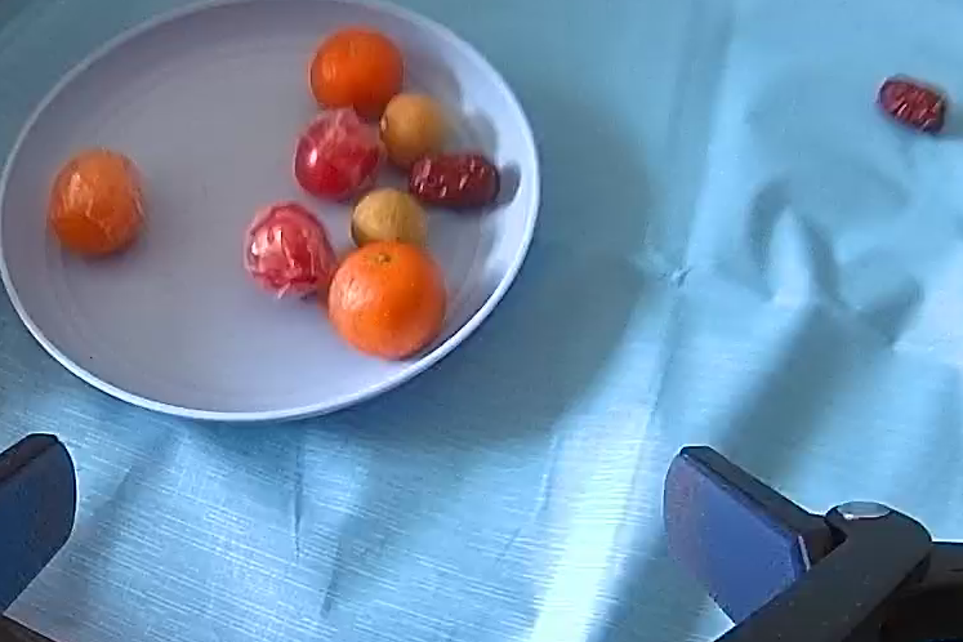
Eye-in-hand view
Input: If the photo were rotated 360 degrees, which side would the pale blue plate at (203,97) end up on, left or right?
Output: left
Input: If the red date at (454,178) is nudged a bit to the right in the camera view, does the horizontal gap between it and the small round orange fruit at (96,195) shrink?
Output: no
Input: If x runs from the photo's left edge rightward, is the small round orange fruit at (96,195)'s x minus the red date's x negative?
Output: yes
